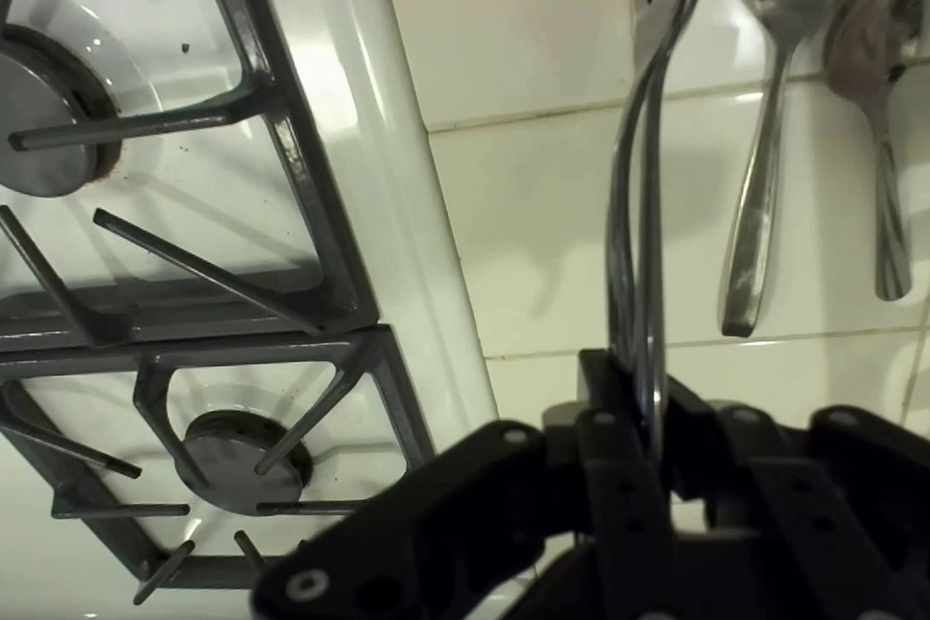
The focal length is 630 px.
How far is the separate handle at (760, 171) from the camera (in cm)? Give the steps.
True span ≈ 11.8 cm
Edges: (735, 336), (780, 49)
Span in the image = √((780 - 735)² + (336 - 49)²) = 291 px
Distance = focal length · true span / span in the image = 630 · 11.8 / 291 = 25.5 cm
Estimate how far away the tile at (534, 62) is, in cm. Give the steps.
True span ≈ 7.9 cm
Edges: (410, 65), (630, 60)
Span in the image = √((630 - 410)² + (65 - 60)²) = 220 px
Distance = focal length · true span / span in the image = 630 · 7.9 / 220 = 22.6 cm
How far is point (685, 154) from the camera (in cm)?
24.0
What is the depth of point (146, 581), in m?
0.47
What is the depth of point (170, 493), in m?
0.43
